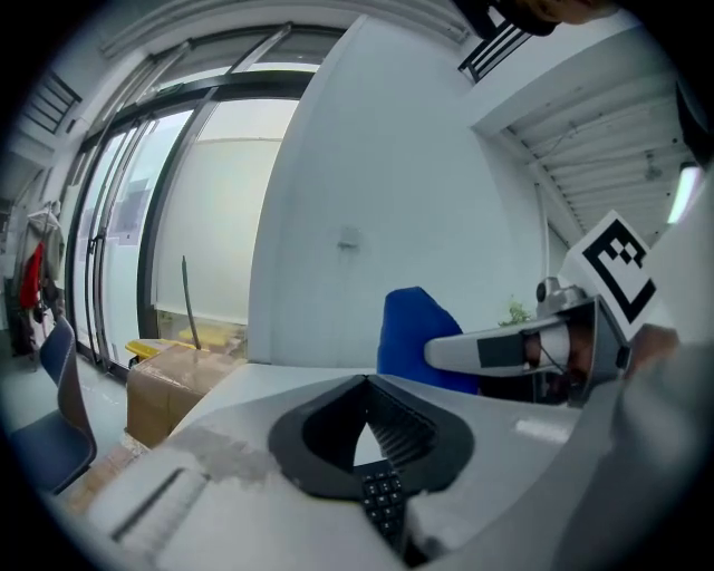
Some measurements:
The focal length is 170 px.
Prompt: Now determine: point <219, 193> or the cloth at pixel <411, 335>, which is farther from the camera?
Response: Point <219, 193>.

Prompt: Depth comparison between point <365, 273> and point <460, 181>: which is farther?
Response: Point <460, 181>.

Prompt: point <365, 170> or point <251, 342> nearer to camera
Response: Point <251, 342>.

Prompt: depth of point <457, 152>
Response: 86.1 centimetres.

Prompt: What's the distance to point <270, 323> from the camera position?
Response: 60.5 centimetres.

Prompt: Tell me how far it is between point <251, 342> and the cloth at pixel <411, 335>.
Response: 66.8 centimetres.

